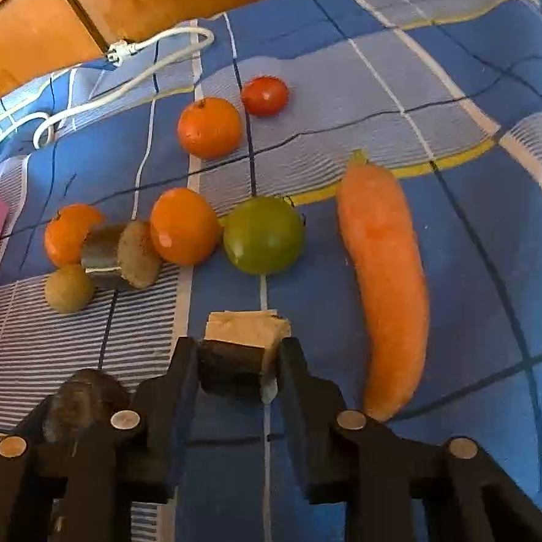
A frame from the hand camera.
Q: I'm curious how wide the green fruit at (263, 230) is. (Unit: meters) Use a full sentence.
A: The width across the green fruit at (263, 230) works out to 0.033m.
Q: How far off is the carrot at (372, 208) from whoever took this picture? (Unit: meters) Use a full sentence.
A: From where the picture was taken, the carrot at (372, 208) is about 0.133m away.
Q: Taking depth into account, what's the distance between the red tomato at (263, 95) and the green fruit at (263, 230)? (Unit: meters) Use a full sentence.
A: The direct distance between the red tomato at (263, 95) and the green fruit at (263, 230) works out to 0.115m.
